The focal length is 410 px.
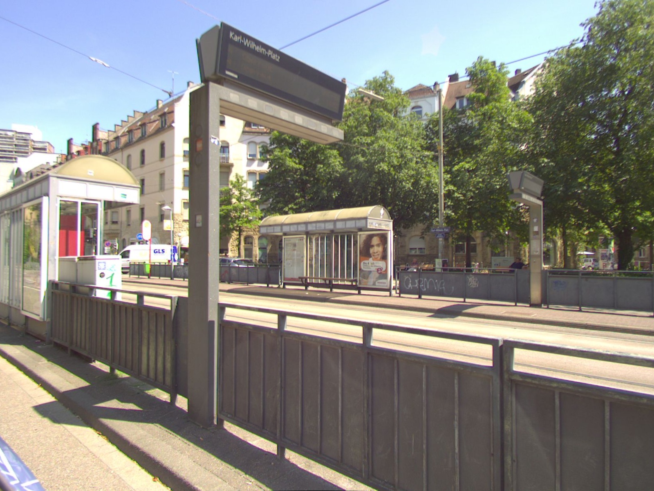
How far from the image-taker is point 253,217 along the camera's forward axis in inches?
1608

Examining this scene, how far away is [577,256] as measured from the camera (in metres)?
42.0

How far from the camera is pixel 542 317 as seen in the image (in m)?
8.85

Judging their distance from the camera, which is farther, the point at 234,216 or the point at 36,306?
the point at 234,216

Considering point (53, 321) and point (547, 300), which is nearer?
point (53, 321)

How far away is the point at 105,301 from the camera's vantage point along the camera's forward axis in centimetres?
461

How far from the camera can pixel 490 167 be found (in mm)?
20607

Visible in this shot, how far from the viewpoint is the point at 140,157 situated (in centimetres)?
4948

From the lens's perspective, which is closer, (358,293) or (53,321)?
(53,321)

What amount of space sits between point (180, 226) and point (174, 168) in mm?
6093

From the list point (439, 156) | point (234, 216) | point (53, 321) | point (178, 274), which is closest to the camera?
point (53, 321)

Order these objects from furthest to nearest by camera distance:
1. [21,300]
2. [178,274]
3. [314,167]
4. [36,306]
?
[314,167] > [178,274] > [21,300] > [36,306]

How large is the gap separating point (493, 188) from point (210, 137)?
19.5 metres

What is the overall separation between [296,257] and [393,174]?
964cm

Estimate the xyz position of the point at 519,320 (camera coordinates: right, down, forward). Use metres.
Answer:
(4.20, 1.60, 8.99)

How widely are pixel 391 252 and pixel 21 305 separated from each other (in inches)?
389

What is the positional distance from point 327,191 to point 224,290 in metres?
12.3

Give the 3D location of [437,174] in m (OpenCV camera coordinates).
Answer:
(6.73, -4.20, 25.12)

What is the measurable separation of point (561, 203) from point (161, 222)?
130 feet

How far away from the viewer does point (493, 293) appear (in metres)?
11.3

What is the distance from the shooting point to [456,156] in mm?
26050

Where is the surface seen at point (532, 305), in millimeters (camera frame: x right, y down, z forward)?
(5373, 1525, 10780)

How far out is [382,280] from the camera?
44.5 feet
